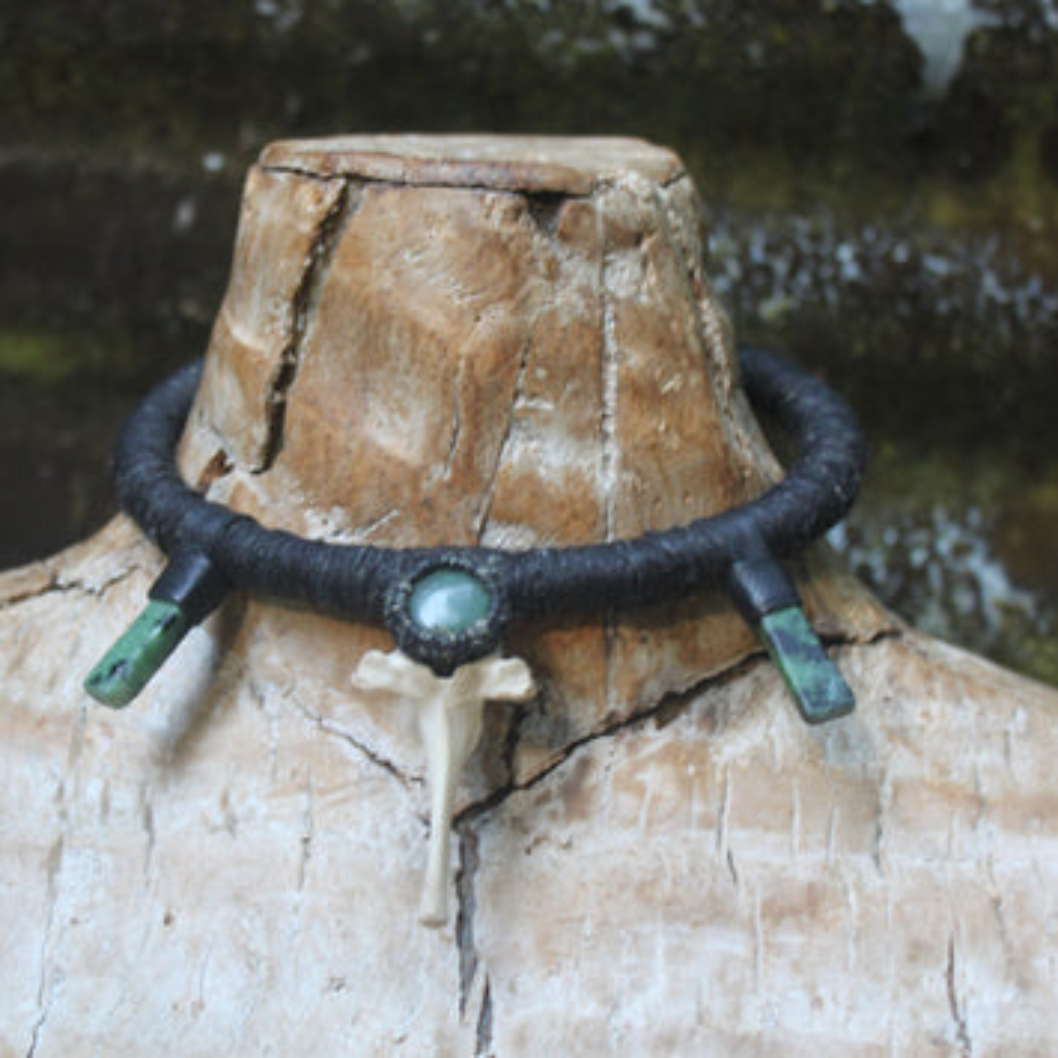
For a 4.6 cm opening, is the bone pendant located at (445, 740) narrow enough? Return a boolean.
True

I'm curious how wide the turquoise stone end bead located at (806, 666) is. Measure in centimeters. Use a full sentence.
The width of the turquoise stone end bead located at (806, 666) is 0.9 cm.

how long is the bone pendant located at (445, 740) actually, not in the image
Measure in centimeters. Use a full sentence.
At its longest, the bone pendant located at (445, 740) measures roughly 4.5 cm.

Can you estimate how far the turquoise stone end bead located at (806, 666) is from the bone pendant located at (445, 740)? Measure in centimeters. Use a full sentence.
The estimated distance from the turquoise stone end bead located at (806, 666) to the bone pendant located at (445, 740) is 6.6 cm.

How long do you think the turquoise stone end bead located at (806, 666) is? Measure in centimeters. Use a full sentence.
The length of the turquoise stone end bead located at (806, 666) is about 2.2 cm.

